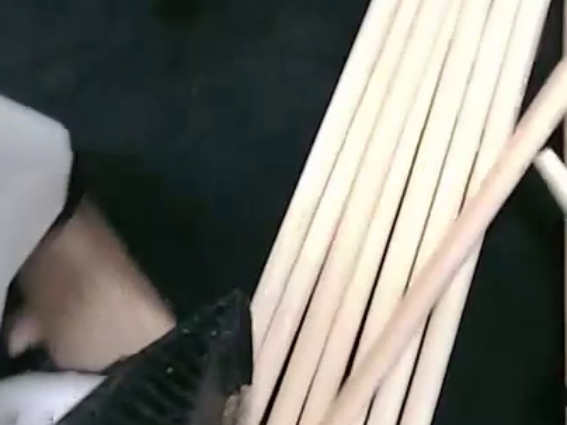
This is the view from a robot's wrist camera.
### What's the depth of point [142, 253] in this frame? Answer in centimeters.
About 15.0 cm from the camera.

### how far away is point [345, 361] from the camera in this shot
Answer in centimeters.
Somewhere near 13.6 cm.

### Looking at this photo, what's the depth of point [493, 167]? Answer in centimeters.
13.6 cm.

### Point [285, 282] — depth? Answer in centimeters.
Around 14.2 cm.

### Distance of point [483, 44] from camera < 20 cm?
yes

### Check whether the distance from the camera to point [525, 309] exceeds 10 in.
no

